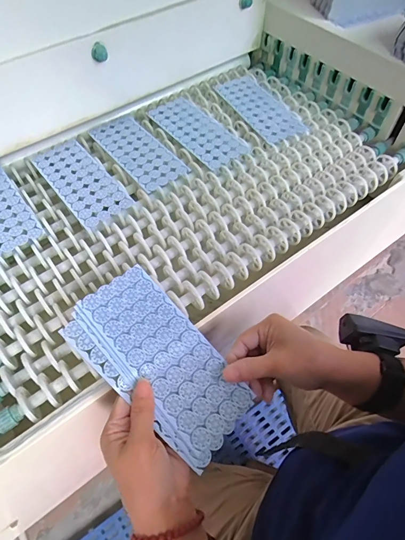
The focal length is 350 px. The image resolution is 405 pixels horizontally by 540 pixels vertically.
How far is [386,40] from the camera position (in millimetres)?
540

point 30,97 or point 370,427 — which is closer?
point 370,427

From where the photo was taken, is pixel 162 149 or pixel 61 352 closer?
pixel 61 352

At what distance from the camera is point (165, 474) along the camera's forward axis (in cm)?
28.1

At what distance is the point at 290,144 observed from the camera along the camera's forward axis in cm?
57.1

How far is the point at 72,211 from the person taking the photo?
1.596ft

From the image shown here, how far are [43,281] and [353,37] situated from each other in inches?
23.73

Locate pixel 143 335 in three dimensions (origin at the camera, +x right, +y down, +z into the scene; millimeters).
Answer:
(-61, 67, 353)

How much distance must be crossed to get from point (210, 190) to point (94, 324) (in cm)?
28.6

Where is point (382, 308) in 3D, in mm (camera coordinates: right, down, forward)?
(734, 157, 1407)

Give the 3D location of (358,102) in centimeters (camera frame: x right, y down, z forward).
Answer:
(26.8, -28.8, 59.4)

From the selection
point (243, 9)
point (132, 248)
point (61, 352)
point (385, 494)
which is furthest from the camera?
point (243, 9)

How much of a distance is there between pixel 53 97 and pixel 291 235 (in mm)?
405

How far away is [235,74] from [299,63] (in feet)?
0.410

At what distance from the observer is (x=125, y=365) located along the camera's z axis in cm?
33.6

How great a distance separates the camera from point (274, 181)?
0.534m

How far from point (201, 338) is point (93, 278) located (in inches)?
6.90

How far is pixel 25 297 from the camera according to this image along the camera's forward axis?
1.417 ft

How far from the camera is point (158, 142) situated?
56.5cm

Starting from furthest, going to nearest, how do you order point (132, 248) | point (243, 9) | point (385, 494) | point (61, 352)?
point (243, 9), point (132, 248), point (61, 352), point (385, 494)

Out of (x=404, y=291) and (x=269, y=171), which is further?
(x=404, y=291)

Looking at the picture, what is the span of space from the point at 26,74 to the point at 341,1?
56.2 centimetres

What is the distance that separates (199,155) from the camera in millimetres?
549
